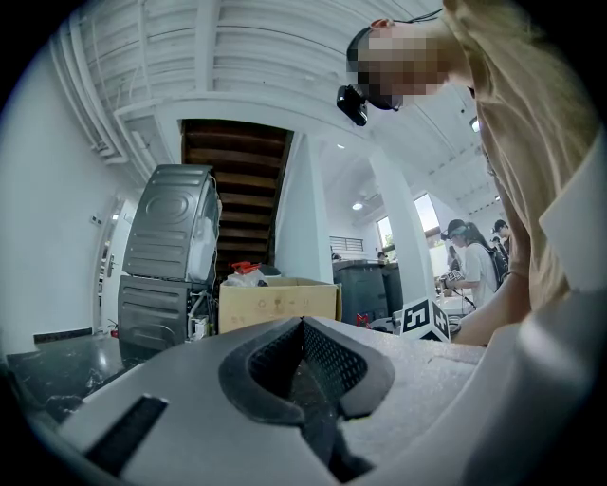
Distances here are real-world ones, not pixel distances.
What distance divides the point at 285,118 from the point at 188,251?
4.763 ft

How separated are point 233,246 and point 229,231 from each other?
0.995 ft

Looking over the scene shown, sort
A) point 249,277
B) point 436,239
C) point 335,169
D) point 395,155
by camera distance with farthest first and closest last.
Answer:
point 436,239 → point 335,169 → point 395,155 → point 249,277

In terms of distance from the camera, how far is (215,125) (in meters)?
1.26

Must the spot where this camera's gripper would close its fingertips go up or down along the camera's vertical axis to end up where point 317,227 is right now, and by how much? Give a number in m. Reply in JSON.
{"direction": "up", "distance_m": 0.166}

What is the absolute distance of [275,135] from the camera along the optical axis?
4.905 feet

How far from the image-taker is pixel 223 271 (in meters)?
2.38

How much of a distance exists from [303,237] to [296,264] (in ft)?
1.05

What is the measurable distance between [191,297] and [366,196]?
523.0 centimetres

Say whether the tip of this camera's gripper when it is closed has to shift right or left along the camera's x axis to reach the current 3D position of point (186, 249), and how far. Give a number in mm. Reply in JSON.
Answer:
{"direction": "left", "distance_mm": 713}

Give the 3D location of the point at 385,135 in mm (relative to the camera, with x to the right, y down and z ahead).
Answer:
(1107, -1454, 1509)

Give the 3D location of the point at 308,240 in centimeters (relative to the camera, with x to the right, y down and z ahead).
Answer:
(4.3, -1.9, 115.4)

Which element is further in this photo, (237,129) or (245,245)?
(245,245)

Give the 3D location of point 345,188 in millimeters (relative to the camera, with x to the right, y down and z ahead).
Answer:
(1345, -1737, 4301)

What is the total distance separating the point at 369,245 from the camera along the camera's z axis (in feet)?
19.41

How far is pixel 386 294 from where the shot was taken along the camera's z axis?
1451 millimetres

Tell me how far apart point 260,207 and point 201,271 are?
1.42 meters

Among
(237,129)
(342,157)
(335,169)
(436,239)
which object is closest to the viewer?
(237,129)

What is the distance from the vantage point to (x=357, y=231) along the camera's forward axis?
6.12 m

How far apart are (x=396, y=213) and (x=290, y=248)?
1.21m

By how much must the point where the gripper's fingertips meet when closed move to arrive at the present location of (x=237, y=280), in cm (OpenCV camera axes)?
(-37.2, 15.5, 63.1)

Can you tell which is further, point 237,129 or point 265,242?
point 265,242

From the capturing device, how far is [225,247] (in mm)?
2255

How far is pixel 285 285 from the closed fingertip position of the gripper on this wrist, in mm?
1071

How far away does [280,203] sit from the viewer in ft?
6.39

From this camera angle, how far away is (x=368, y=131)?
1.35 m
